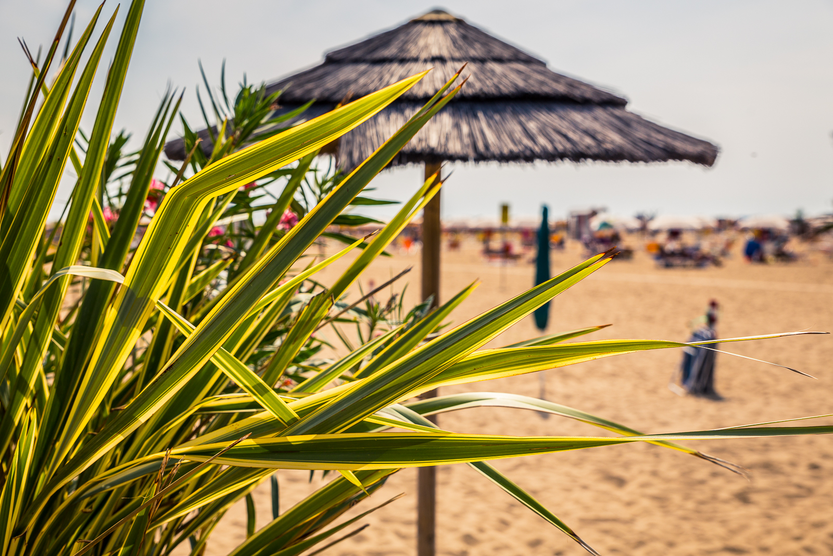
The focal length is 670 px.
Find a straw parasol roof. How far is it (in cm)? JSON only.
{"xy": [481, 106], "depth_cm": 300.2}
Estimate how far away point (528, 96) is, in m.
3.021
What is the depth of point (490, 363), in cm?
176.1
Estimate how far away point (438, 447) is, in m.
1.699
